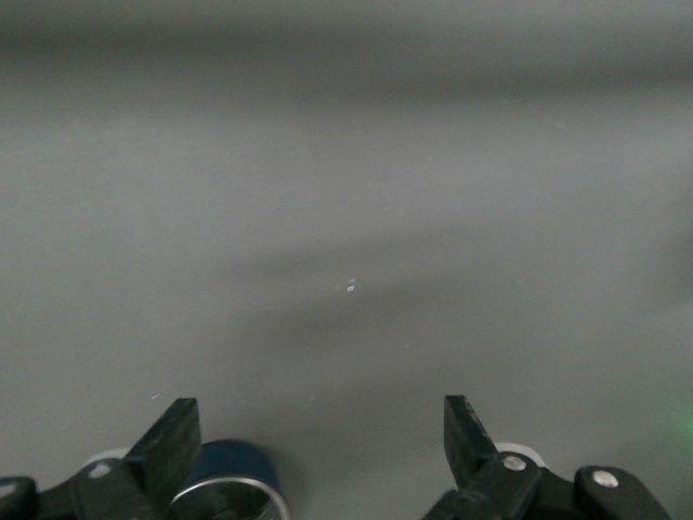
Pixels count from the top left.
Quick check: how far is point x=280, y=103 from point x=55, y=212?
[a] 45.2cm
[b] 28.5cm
[b]
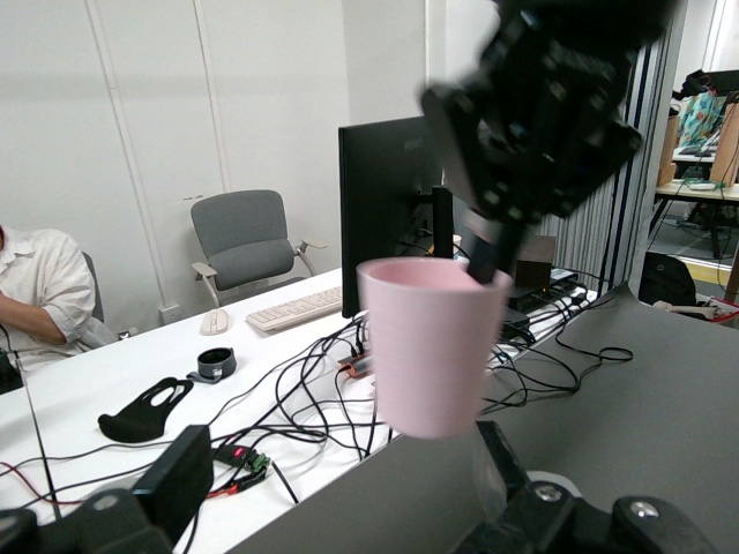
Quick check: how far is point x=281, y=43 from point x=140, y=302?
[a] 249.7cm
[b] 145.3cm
[b]
